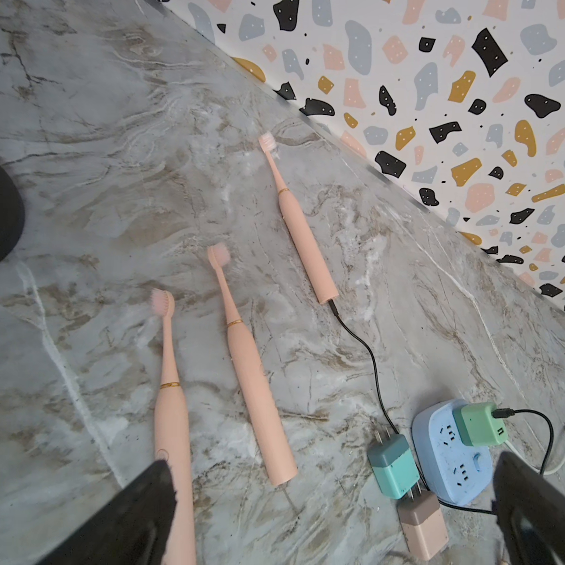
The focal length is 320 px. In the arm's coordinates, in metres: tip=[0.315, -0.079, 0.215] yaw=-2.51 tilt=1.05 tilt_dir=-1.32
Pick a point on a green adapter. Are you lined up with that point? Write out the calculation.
Green adapter: pixel (479, 424)
Where the gripper would land if lowered straight down: (186, 469)
Offset right in the picture ≈ 0.291 m
Offset up in the picture ≈ 0.039 m
Picture right, in the arm's axes = (cos(yaw), sin(yaw)) = (cos(-2.51), sin(-2.51)) = (-0.807, -0.590)
Picture up, in the arm's axes = (-sin(yaw), cos(yaw)) = (0.590, -0.807)
Move = offset right · picture right + offset up · picture up = 0.291 · (-0.807, -0.590) + 0.039 · (0.590, -0.807) = (-0.212, -0.203) m
New position = tip + move = (0.315, -0.079) + (-0.212, -0.203) = (0.103, -0.282) m
Distance to move = √((-0.212)² + (-0.203)²) = 0.294 m
Lined up (within 0.02 m)? 0.294 ≥ 0.02, so no
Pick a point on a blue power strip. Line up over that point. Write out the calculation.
Blue power strip: pixel (449, 465)
Where the gripper would land if lowered straight down: (186, 469)
Offset right in the picture ≈ 0.273 m
Offset up in the picture ≈ 0.000 m
Picture right, in the arm's axes = (cos(yaw), sin(yaw)) = (cos(-2.51), sin(-2.51)) = (-0.807, -0.590)
Picture up, in the arm's axes = (-sin(yaw), cos(yaw)) = (0.590, -0.807)
Move = offset right · picture right + offset up · picture up = 0.273 · (-0.807, -0.590) + 0.000 · (0.590, -0.807) = (-0.220, -0.161) m
New position = tip + move = (0.315, -0.079) + (-0.220, -0.161) = (0.095, -0.240) m
Distance to move = √((-0.220)² + (-0.161)²) = 0.273 m
Lined up to begin with (within 0.02 m)? 0.273 ≥ 0.02, so no
